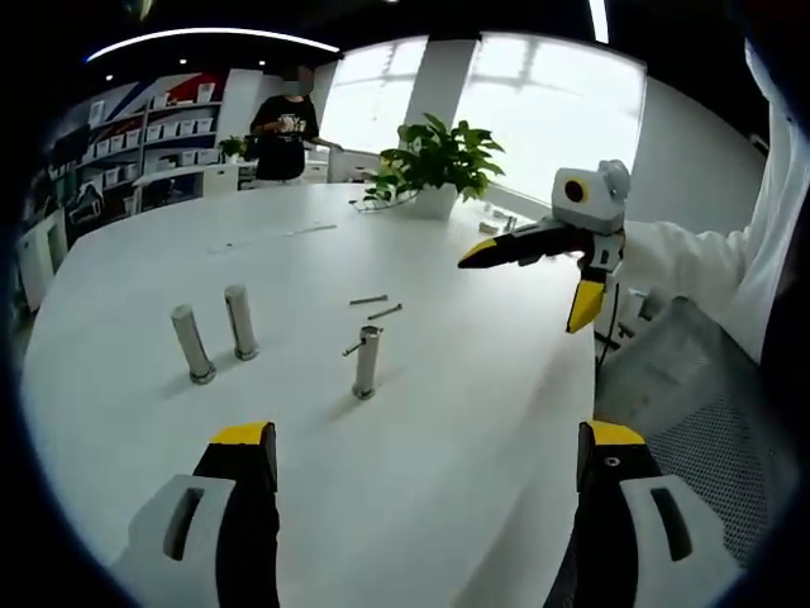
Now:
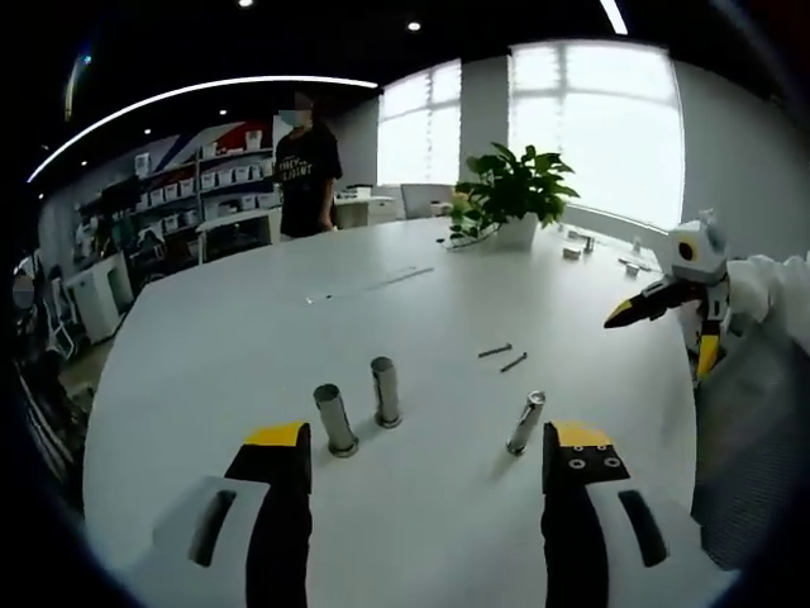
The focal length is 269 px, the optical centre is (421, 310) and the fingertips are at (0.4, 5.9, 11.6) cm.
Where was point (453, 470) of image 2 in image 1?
[293, 405]
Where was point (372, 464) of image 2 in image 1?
[223, 392]
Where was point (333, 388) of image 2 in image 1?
[186, 309]
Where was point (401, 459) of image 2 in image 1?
[251, 390]
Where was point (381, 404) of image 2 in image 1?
[236, 335]
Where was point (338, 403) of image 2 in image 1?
[191, 323]
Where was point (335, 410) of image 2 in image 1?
[188, 330]
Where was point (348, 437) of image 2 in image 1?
[204, 363]
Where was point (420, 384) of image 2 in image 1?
[286, 324]
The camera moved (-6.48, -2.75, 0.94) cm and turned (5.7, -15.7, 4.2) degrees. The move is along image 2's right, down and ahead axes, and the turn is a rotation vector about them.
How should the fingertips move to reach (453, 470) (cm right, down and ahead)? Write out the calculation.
In image 1: (293, 405)
Lens distortion: too large to triangulate
Depth by eye ~ 18.1 cm
Right of the camera ~ 2.5 cm
Down from the camera ~ 12.4 cm
From the fingertips = (right, down, depth) - fingertips = (2.5, 12.4, 18.1) - (0.4, 5.9, 11.6) = (2.1, 6.5, 6.5) cm
Between the fingers? no
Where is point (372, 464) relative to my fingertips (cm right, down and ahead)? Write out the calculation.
In image 1: (223, 392)
Lens distortion: too large to triangulate
Depth by eye ~ 18.4 cm
Right of the camera ~ -3.9 cm
Down from the camera ~ 12.1 cm
From the fingertips = (right, down, depth) - fingertips = (-3.9, 12.1, 18.4) - (0.4, 5.9, 11.6) = (-4.3, 6.2, 6.8) cm
Between the fingers? no
